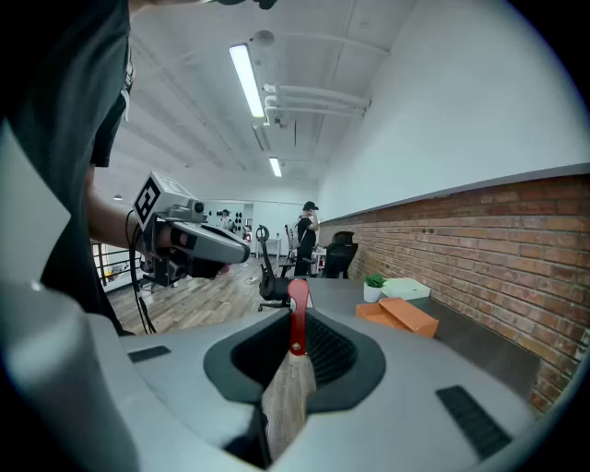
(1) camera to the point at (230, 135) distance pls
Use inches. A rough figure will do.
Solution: About 107 inches
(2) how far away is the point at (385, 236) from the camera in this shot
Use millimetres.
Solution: About 1306 millimetres
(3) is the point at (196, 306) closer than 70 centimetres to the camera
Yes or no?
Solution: No
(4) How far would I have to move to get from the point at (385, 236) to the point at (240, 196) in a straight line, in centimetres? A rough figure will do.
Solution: About 473 centimetres
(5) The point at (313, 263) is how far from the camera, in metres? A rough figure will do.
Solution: About 1.82 metres
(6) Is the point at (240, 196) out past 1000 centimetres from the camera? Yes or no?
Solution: No
